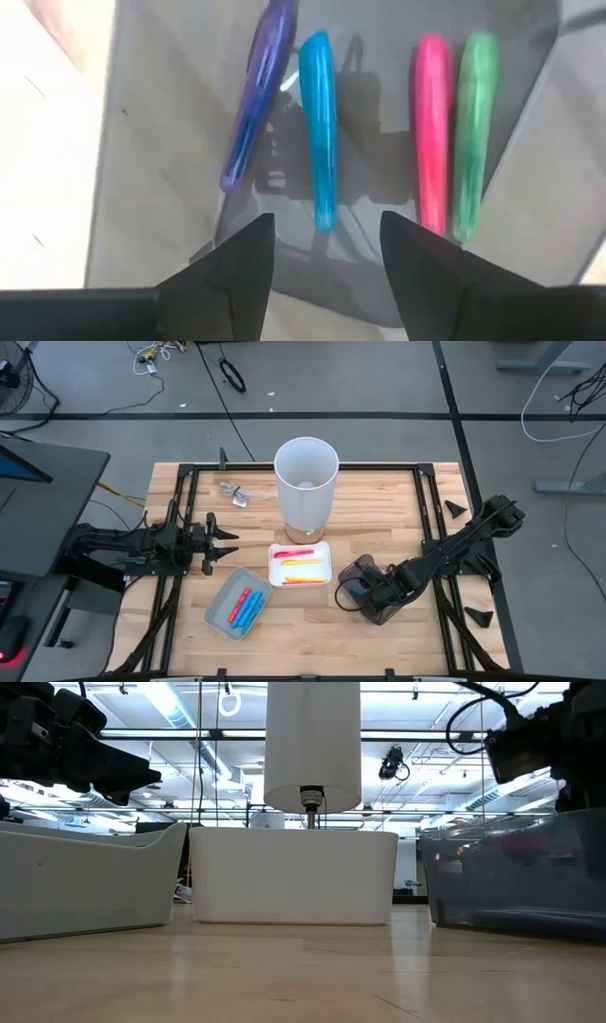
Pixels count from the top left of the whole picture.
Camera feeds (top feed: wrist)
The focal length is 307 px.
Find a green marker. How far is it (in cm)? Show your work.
Pixel: (474, 133)
Endpoints: (455, 134), (488, 138)
Span in pixels = sqrt((488 - 455)^2 + (138 - 134)^2) = 33 px
True span ≈ 1.4 cm
Distance = focal length * true span / span in pixels = 307 * 1.4 / 33 = 13.0 cm
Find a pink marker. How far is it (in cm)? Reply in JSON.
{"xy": [431, 133], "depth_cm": 13.2}
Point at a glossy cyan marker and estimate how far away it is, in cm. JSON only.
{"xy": [320, 123], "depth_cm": 13.0}
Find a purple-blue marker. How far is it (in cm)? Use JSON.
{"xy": [255, 94], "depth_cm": 14.3}
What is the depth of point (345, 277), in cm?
16.4
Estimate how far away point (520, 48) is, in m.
0.128
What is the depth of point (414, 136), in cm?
14.3
